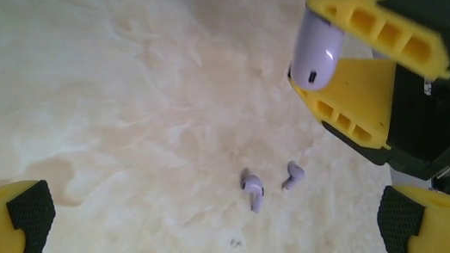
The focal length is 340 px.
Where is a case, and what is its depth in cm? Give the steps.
Position in the image: (316, 50)
Endpoints: (306, 89), (326, 20)
Size in the image = √((326 - 306)² + (89 - 20)²) = 72 px
Physical size ≈ 3.5 cm
Distance = focal length × physical size / size in the image = 340 × 3.5 / 72 = 16.5 cm
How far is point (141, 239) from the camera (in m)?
0.21
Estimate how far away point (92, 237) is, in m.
0.18
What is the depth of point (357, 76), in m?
0.20
